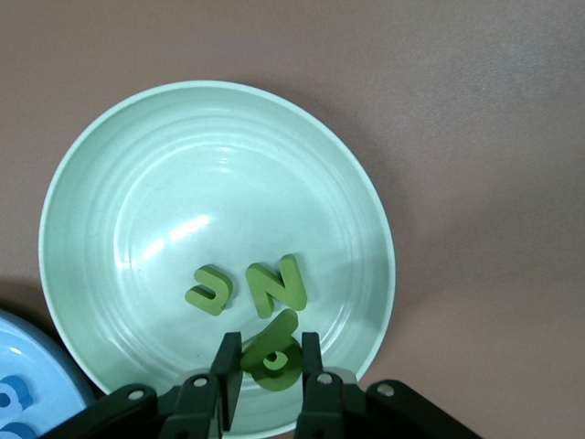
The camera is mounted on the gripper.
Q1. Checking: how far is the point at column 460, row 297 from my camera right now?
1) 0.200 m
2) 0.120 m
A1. 1

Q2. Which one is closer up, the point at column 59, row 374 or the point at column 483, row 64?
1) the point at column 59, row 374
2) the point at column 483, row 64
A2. 2

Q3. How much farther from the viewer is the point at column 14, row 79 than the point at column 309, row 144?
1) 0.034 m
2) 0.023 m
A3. 1

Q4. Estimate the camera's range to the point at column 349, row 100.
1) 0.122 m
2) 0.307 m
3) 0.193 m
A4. 3

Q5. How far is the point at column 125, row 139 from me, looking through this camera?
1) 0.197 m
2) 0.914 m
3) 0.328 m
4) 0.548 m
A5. 1

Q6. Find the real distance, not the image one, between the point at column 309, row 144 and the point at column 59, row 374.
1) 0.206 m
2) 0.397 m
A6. 1

